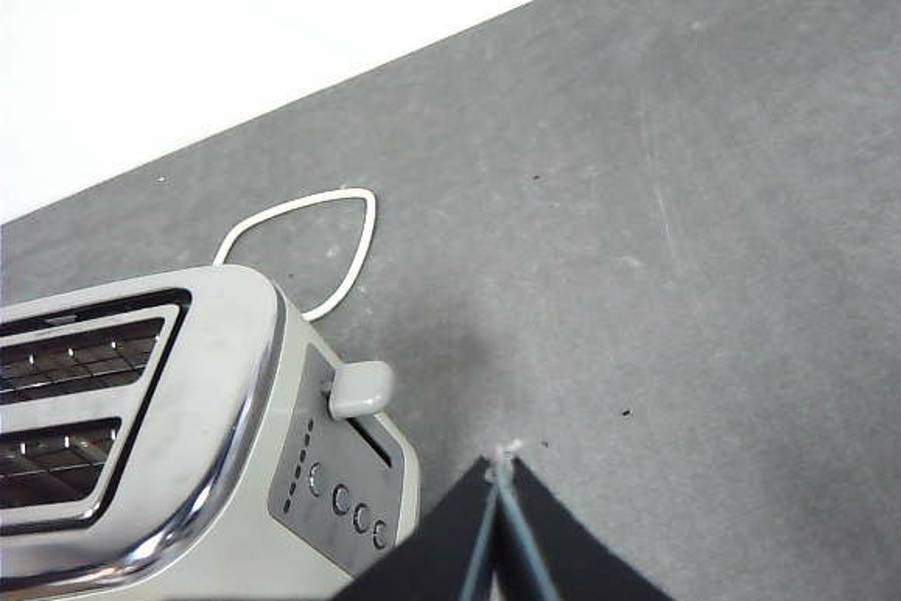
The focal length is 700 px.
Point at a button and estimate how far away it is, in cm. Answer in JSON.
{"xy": [361, 388], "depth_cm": 32.1}
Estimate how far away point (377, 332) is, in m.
0.525
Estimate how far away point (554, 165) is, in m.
0.577
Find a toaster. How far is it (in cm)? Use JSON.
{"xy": [142, 432], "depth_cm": 27.2}
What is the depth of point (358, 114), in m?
0.719
